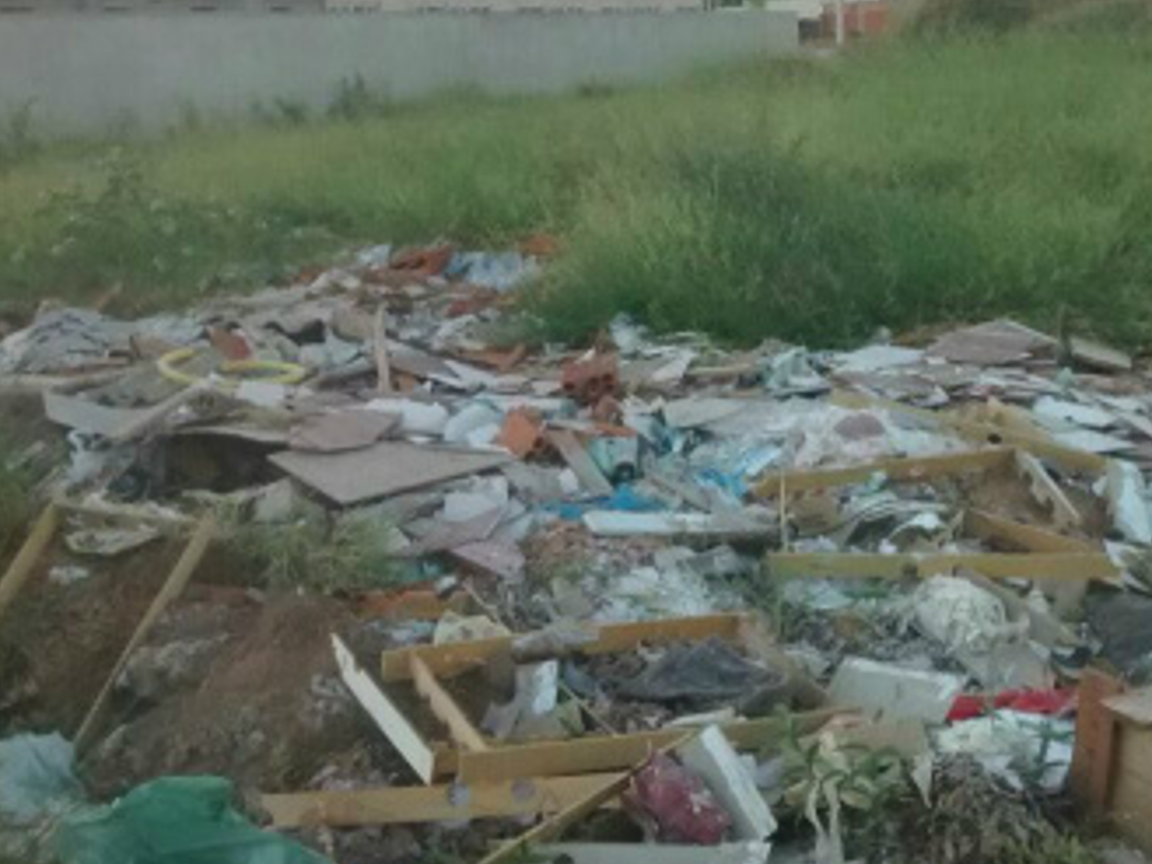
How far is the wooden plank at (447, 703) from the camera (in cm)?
423.0
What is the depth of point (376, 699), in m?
4.26
